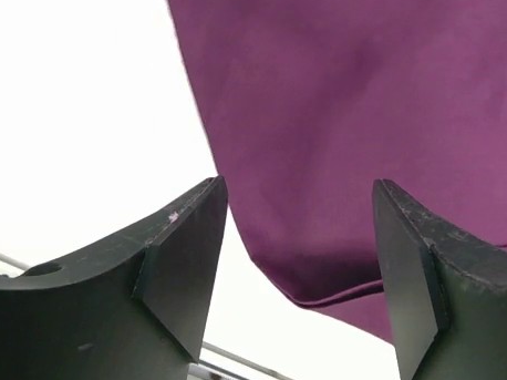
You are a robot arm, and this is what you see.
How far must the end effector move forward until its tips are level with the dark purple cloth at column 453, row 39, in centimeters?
around 7.6 centimeters

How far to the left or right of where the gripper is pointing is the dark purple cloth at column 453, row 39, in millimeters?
right by 68 millimeters

